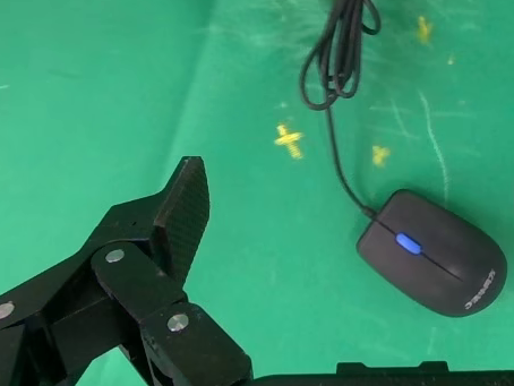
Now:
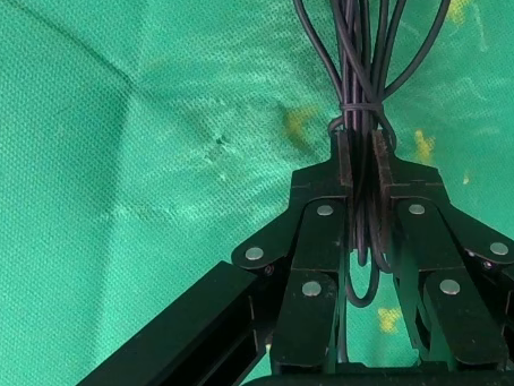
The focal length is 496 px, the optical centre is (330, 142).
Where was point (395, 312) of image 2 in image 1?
[386, 151]
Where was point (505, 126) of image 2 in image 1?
[485, 27]
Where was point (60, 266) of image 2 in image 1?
[169, 58]
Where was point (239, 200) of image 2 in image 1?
[291, 38]
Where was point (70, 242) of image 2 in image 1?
[178, 42]
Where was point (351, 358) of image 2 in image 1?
[349, 177]
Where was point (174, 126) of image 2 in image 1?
out of view
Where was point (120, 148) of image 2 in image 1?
out of view
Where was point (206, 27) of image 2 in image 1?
out of view
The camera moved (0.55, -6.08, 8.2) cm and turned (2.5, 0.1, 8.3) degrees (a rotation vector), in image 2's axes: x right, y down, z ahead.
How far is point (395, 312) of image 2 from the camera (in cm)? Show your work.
In image 1: (386, 151)
Lens distortion: small
Without the rotation = (386, 151) rotated by (-2.5, -0.1, -8.3) degrees = (387, 164)
Disparity in y = 164 − 312 = -148 px
Pixels from centre = 164 − 142 = 22 px
Depth = (focal length × move down − pixels from centre × move ahead) ÷ disparity = (496 × (-6.08) − 22 × 8.2) ÷ (-148) = (-3015.68 − 180.4) ÷ (-148) = -3196.08 ÷ (-148) = 21.6 cm
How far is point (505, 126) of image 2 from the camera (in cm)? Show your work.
In image 1: (485, 27)
Lens distortion: small
Without the rotation = (485, 27) rotated by (-2.5, -0.1, -8.3) degrees = (466, 29)
Disparity in y = 29 − 126 = -97 px
Pixels from centre = 29 − 142 = -113 px
Depth = (focal length × move down − pixels from centre × move ahead) ÷ disparity = (496 × (-6.08) − (-113) × 8.2) ÷ (-97) = (-3015.68 − (-926.6)) ÷ (-97) = -2089.08 ÷ (-97) = 21.5 cm
